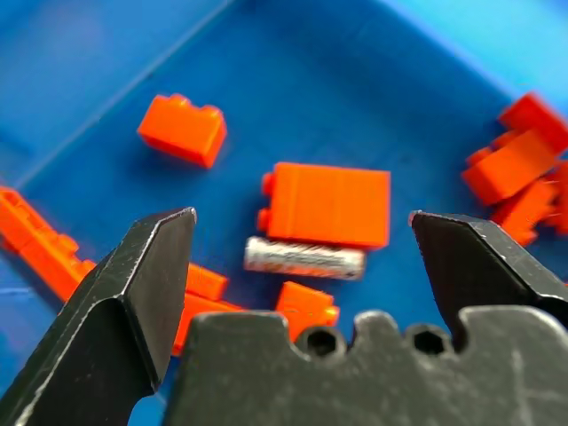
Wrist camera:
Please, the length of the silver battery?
4.9 cm
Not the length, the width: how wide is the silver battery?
1.2 cm
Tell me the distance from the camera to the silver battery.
14.3 cm
